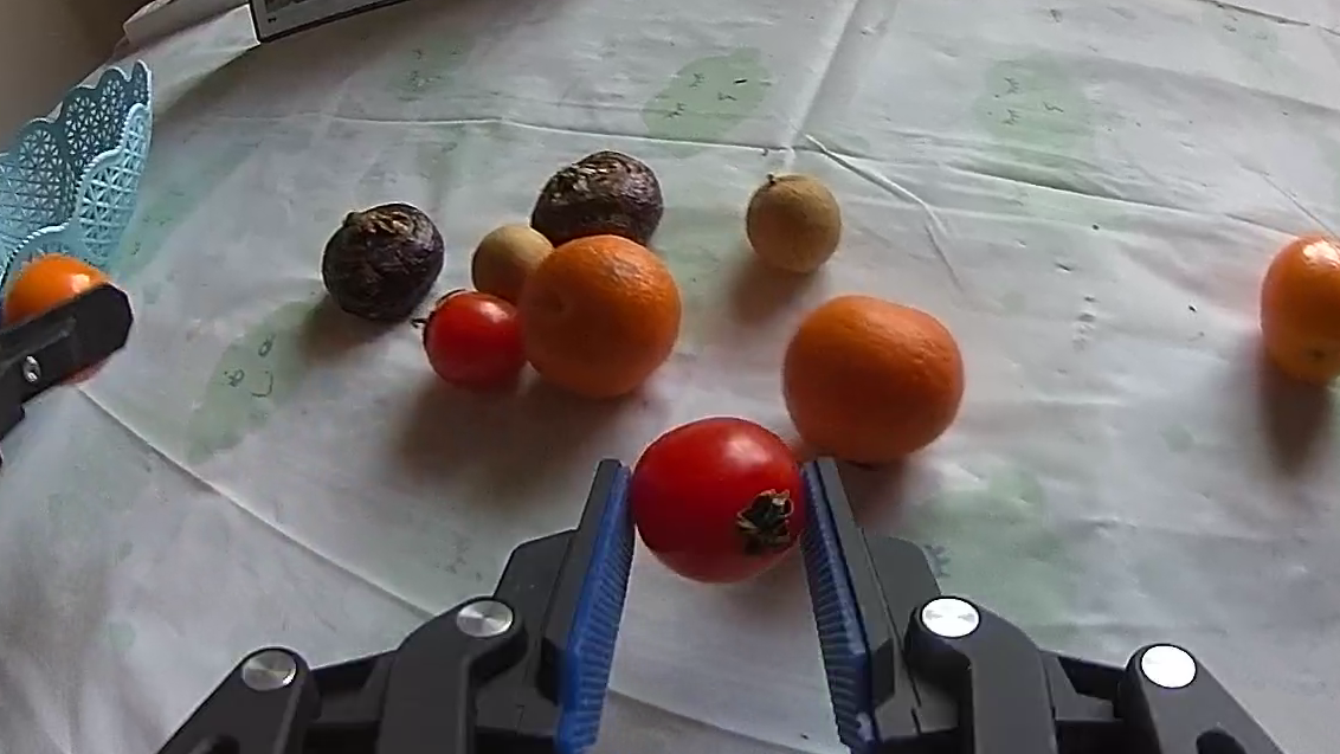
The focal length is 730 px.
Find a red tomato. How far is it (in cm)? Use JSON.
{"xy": [720, 488], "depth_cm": 10.5}
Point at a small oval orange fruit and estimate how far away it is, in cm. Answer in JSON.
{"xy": [1318, 290], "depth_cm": 13.9}
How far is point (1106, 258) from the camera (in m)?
0.192
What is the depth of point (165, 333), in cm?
22.3
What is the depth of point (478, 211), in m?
0.243
